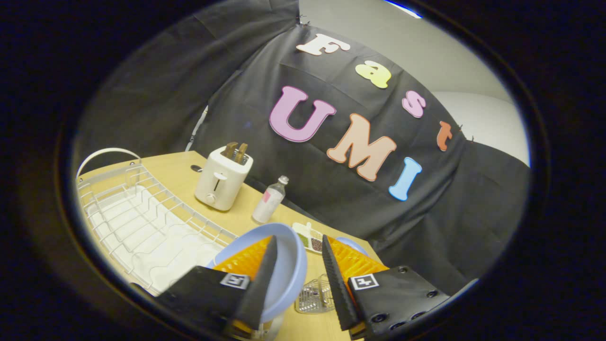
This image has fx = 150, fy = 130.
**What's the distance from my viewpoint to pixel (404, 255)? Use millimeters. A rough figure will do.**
786 millimetres.

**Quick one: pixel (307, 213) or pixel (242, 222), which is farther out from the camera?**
Pixel (307, 213).

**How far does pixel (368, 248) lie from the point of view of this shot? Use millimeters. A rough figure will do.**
689 millimetres.

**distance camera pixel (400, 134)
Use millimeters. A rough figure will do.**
757 millimetres.

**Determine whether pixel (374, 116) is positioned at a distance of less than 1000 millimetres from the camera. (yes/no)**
Yes.

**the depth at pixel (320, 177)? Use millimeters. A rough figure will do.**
789 millimetres.

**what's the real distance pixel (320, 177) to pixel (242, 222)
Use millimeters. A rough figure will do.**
481 millimetres.

